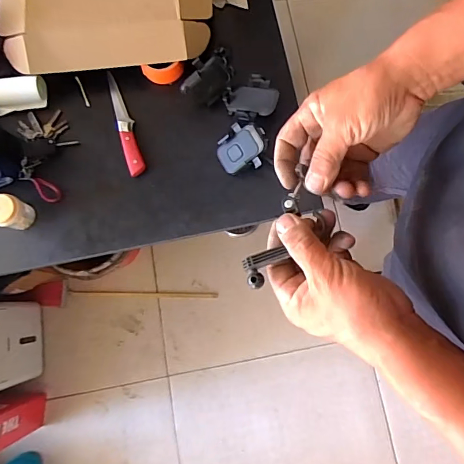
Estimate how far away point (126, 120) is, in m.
0.860
